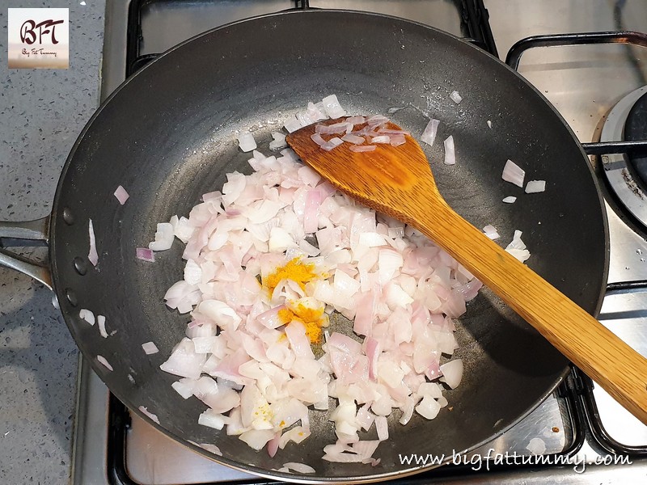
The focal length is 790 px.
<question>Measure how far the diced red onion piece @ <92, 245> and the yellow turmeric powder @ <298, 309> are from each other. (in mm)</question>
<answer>It's about 104 mm.</answer>
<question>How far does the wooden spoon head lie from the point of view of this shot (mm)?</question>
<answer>It's 406 mm away.</answer>
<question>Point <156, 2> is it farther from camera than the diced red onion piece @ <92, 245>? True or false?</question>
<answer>True.</answer>
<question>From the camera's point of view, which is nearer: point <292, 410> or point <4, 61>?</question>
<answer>Point <292, 410>, by the look of it.</answer>
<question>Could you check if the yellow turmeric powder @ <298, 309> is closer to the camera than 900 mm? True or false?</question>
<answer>True.</answer>
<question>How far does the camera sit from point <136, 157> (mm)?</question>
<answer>407 mm.</answer>
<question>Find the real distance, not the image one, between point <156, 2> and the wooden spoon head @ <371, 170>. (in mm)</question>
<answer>It comes to 161 mm.</answer>
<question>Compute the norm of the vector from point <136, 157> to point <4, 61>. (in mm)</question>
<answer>Best guess: 103 mm.</answer>
